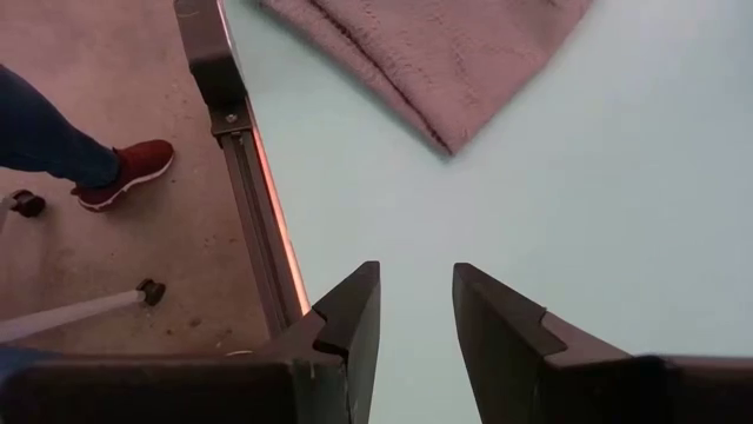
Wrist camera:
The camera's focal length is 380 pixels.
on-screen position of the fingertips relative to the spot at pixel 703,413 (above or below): Above.
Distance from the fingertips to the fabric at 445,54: 24.4 centimeters.
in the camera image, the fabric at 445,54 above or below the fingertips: Above.
